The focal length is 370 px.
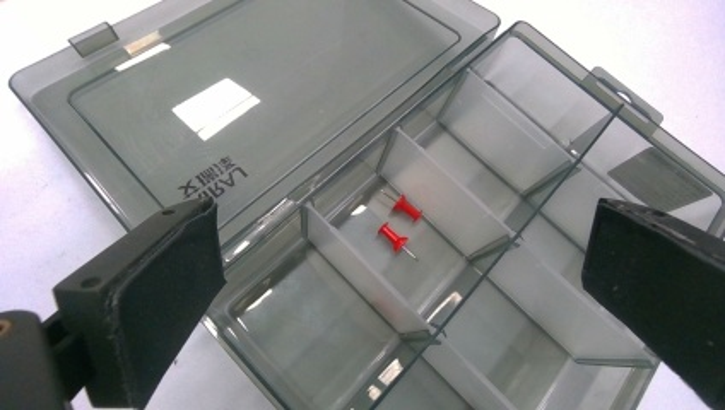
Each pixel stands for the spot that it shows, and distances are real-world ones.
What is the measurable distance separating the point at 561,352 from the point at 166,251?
0.567ft

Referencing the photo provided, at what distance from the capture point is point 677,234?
0.067m

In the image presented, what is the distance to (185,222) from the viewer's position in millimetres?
75

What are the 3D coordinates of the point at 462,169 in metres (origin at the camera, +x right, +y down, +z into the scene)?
(0.053, -0.019, 0.196)

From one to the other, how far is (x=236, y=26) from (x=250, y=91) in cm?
4.5

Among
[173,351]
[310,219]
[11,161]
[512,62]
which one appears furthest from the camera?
[512,62]

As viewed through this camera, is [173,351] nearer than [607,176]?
Yes

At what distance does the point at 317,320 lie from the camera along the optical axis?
159mm

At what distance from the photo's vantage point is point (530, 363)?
165mm

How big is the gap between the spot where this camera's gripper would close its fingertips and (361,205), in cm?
6.7

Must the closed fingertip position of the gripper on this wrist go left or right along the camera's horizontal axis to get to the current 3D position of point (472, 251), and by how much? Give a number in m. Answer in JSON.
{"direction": "right", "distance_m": 0.041}

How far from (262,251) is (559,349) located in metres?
0.143

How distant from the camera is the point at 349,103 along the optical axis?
0.656 feet

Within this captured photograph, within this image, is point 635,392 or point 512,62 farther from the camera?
point 512,62

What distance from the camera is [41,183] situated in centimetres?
16.2

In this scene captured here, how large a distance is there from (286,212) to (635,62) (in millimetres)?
262

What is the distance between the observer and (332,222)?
0.175 meters

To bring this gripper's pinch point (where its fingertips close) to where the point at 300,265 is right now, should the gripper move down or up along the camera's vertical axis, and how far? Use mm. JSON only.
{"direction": "down", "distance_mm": 20}

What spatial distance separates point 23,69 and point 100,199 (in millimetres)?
82

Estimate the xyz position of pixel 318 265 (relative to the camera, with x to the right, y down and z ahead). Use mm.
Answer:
(-19, 27, 167)

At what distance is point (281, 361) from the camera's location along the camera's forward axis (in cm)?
15.1

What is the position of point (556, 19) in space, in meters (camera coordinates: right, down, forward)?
(0.134, -0.128, 0.253)

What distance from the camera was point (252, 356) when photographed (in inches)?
5.92

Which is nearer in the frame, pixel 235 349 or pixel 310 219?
pixel 235 349

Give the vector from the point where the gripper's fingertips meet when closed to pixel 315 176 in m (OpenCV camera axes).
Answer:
(-0.028, -0.018, 0.031)

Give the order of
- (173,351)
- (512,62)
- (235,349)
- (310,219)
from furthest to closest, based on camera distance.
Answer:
1. (512,62)
2. (310,219)
3. (235,349)
4. (173,351)

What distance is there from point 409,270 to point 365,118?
83mm
